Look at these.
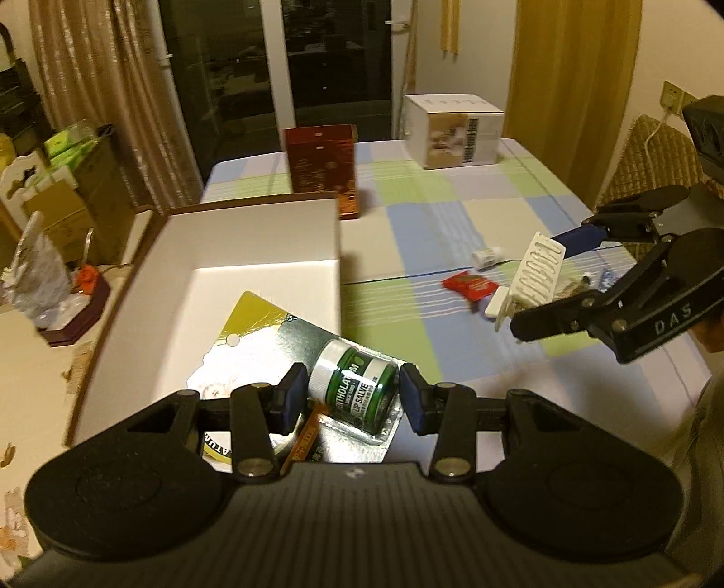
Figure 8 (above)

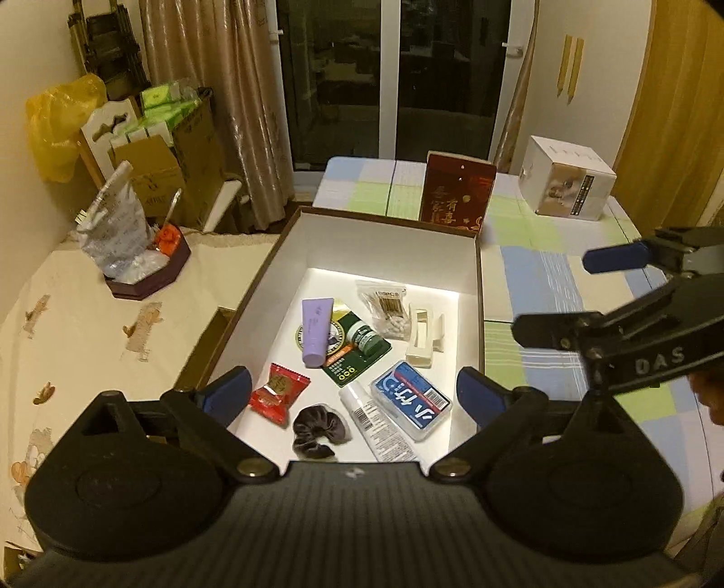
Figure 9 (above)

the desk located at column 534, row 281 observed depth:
20.4 inches
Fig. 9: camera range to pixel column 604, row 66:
24.1 inches
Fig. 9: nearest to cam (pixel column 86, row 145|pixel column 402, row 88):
pixel column 86, row 145
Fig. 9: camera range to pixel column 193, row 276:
36.0 inches
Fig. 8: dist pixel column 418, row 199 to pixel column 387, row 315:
10.9 inches
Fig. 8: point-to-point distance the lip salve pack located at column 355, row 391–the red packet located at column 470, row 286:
12.7 inches
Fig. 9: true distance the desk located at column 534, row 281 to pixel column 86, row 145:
55.5 inches
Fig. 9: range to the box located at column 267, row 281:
15.3 inches
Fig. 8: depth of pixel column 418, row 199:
23.9 inches
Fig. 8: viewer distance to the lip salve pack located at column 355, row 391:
5.3 inches
